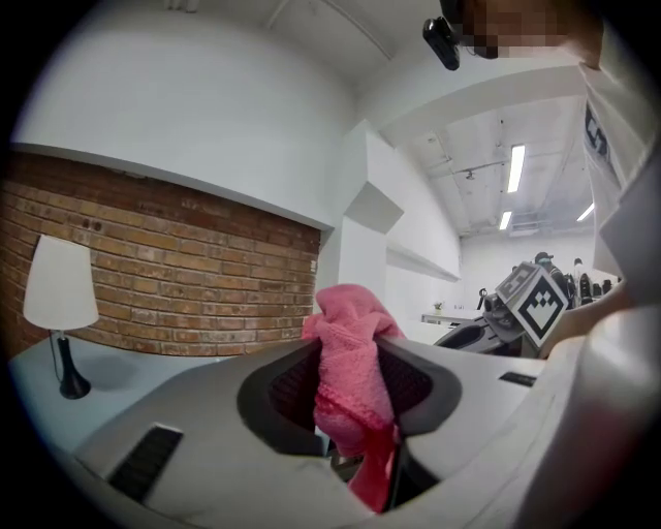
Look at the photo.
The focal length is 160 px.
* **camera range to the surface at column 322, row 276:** 32 in
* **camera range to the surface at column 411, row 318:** 67 in
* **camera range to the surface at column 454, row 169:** 79 in
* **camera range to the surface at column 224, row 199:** 22 in
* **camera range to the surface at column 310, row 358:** 3 in
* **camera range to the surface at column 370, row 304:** 4 in
